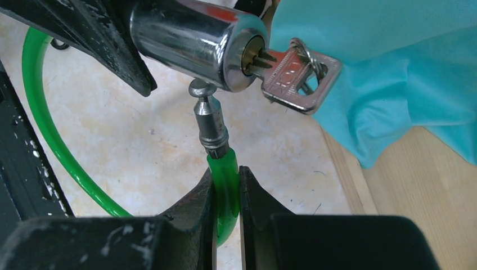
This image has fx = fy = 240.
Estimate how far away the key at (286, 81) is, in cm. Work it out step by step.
Actual size ≈ 1.6 cm
Opposite edges: (276, 102), (305, 46)
Size in the image = √((305 − 276)² + (102 − 46)²) = 63 px
Depth = focal length × actual size / size in the image = 240 × 1.6 / 63 = 6.1 cm
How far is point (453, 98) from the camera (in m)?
0.322
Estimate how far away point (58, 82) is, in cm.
37.8
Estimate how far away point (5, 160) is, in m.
0.372
